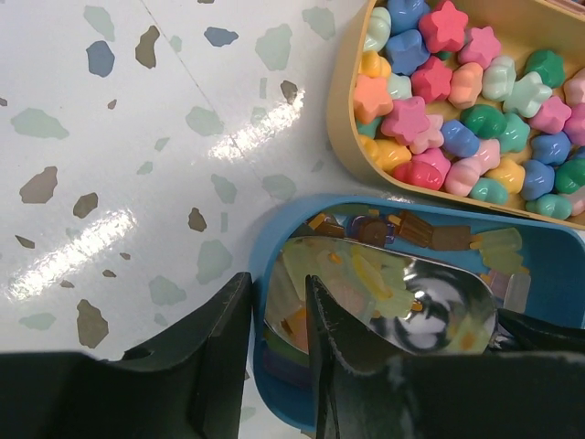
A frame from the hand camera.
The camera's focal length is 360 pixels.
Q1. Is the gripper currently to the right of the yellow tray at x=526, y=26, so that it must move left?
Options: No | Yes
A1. No

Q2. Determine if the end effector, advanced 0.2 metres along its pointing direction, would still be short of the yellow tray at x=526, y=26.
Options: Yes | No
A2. No

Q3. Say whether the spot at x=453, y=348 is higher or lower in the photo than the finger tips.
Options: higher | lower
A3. lower

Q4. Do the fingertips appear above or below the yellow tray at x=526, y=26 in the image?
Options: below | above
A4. below

